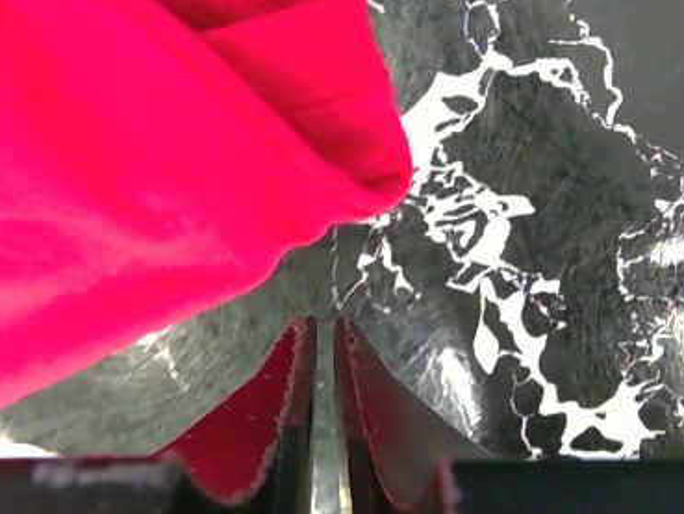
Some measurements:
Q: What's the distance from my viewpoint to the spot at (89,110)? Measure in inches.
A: 5.5 inches
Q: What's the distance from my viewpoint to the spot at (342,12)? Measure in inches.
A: 5.5 inches
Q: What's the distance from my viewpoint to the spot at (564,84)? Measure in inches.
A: 6.4 inches
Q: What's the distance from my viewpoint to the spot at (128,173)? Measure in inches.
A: 5.7 inches
